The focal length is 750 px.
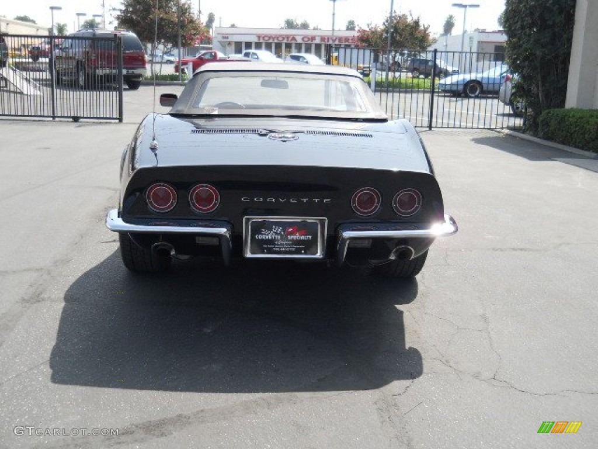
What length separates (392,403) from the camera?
11.2ft

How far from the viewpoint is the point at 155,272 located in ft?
17.1

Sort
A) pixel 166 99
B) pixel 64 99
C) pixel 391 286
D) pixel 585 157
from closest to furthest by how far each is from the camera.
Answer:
pixel 391 286 → pixel 166 99 → pixel 585 157 → pixel 64 99

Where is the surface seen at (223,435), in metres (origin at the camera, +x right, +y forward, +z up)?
(-0.31, 3.09, -0.87)

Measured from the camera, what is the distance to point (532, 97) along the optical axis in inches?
636

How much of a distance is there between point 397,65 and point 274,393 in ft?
104

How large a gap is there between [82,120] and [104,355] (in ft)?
47.0

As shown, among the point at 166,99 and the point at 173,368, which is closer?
the point at 173,368

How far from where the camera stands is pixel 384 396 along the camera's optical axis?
3.49 m

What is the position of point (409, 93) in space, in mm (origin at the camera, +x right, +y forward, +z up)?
(4458, 30250, 5310)

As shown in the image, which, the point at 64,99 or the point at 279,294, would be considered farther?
the point at 64,99

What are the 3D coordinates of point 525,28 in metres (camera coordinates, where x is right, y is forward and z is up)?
(4.69, 15.49, 4.06)

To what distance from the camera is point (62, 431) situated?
3.10 m

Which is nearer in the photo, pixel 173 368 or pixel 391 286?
pixel 173 368

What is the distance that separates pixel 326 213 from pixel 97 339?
142cm

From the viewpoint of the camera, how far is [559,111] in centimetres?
1441

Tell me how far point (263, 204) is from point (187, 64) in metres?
34.6

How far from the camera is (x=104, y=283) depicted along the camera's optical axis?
5051 millimetres

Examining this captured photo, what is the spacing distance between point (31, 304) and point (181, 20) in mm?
33242

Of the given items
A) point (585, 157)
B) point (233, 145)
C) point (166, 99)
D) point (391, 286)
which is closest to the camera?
point (233, 145)

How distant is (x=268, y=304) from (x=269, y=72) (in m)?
1.94

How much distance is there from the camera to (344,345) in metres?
4.11

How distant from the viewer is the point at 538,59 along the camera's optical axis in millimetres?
15430
